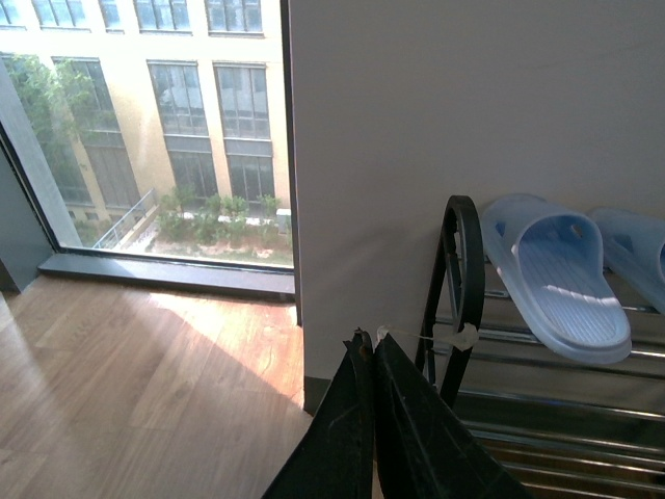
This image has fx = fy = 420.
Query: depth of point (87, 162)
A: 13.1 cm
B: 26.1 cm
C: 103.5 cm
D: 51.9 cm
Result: C: 103.5 cm
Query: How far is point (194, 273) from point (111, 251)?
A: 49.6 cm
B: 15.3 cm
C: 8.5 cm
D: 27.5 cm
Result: D: 27.5 cm
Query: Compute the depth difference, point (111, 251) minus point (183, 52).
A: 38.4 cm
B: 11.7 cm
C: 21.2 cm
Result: A: 38.4 cm
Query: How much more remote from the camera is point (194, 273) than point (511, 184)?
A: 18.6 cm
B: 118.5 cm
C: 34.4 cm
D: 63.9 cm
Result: D: 63.9 cm
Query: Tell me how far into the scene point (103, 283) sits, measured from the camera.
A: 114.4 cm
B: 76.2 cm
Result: A: 114.4 cm
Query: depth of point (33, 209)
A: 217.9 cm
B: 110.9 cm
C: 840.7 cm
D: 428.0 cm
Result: B: 110.9 cm
